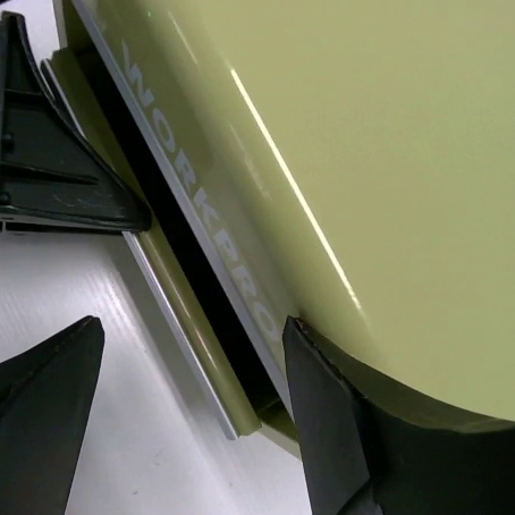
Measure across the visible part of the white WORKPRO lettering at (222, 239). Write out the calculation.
Real size ≈ 12.8 cm
Edge pixels: (123, 57), (277, 341)
Apparent size = sqrt((277 - 123)^2 + (341 - 57)^2) = 323 px
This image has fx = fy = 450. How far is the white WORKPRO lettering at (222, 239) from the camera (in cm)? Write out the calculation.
Depth = focal length * real size / apparent size = 450 * 12.8 / 323 = 17.8 cm
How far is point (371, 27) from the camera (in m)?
0.14
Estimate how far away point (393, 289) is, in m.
0.14
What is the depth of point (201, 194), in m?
0.17
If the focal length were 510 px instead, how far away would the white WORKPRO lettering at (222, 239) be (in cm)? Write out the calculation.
Depth = focal length * real size / apparent size = 510 * 12.8 / 323 = 20.2 cm
